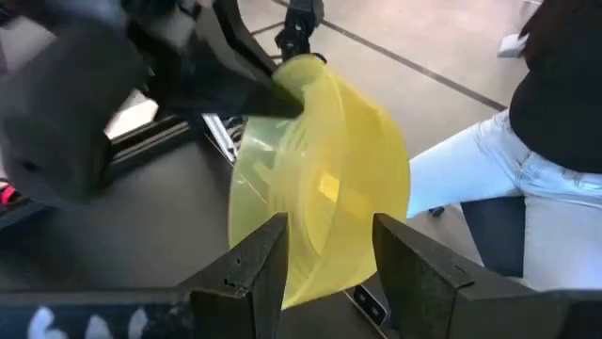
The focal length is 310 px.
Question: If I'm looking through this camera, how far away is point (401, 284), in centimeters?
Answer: 8.2

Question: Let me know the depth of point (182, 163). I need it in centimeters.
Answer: 51.3

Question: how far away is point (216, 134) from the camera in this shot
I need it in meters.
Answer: 0.496

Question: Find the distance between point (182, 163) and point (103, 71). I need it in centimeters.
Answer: 42.5

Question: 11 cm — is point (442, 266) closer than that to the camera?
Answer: Yes

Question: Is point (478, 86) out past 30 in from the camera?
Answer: Yes

